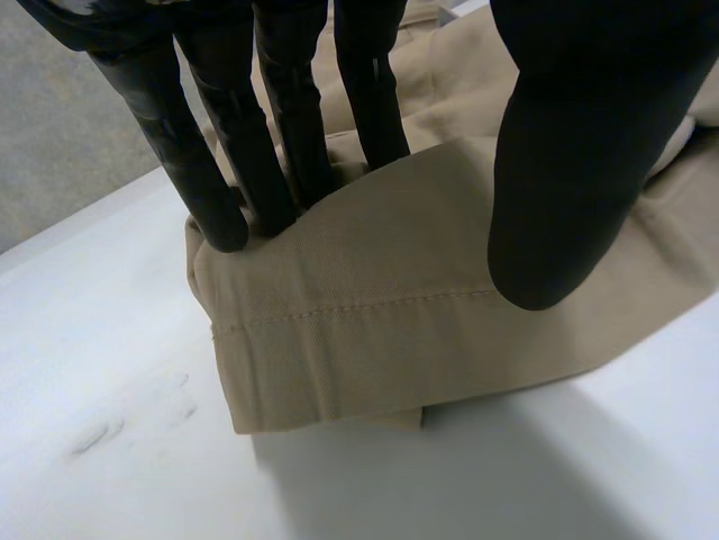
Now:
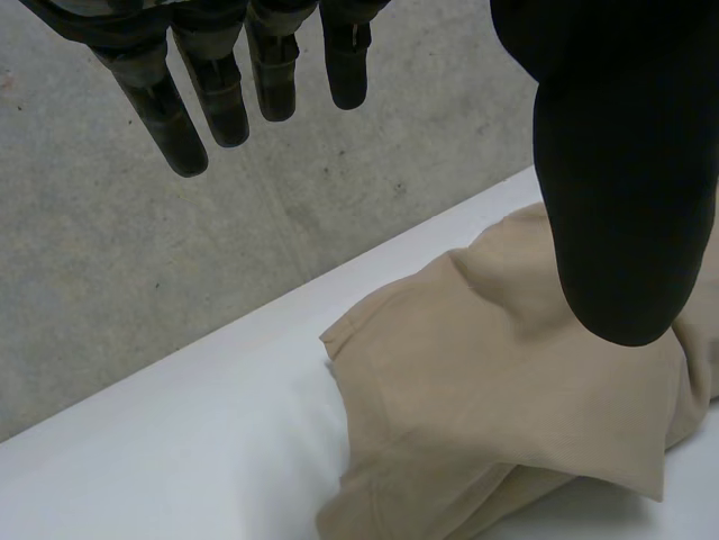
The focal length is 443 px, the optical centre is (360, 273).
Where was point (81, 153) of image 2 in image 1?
out of view
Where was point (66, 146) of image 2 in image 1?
out of view
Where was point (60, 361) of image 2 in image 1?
[70, 162]
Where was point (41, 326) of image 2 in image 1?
[44, 126]
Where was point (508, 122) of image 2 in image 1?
out of view
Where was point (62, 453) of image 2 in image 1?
[88, 236]
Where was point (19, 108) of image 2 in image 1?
out of view
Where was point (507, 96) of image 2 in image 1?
out of view
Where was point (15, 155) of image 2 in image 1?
out of view
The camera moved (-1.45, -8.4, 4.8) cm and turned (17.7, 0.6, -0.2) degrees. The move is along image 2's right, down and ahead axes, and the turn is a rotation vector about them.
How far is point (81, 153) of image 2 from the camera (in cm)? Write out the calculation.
Same point in image 1: out of view, so can't triangulate
Depth by eye ≈ 58.2 cm
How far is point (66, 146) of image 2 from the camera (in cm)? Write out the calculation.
Same point in image 1: out of view, so can't triangulate
Depth by eye ≈ 57.4 cm
